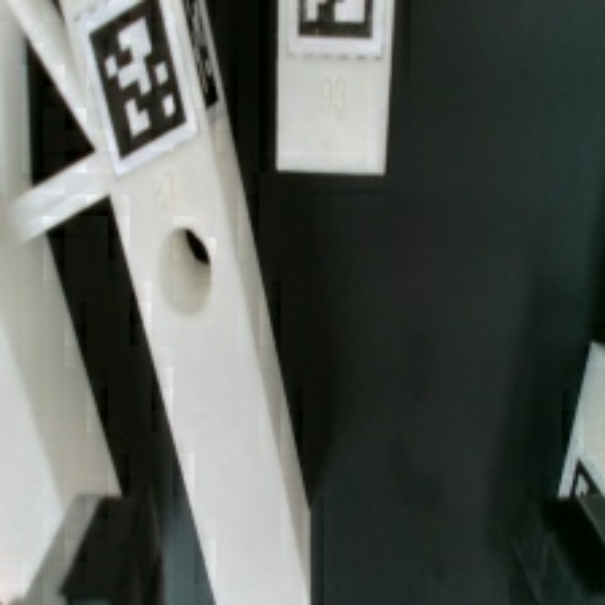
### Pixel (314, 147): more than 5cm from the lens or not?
yes

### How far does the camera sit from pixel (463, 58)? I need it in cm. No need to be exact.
14cm.

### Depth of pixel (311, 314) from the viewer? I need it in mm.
I'd estimate 160mm.

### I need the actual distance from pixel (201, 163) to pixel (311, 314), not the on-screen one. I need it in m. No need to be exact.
About 0.06m apart.

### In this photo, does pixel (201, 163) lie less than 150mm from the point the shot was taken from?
yes

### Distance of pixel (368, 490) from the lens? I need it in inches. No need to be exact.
I'd estimate 7in.

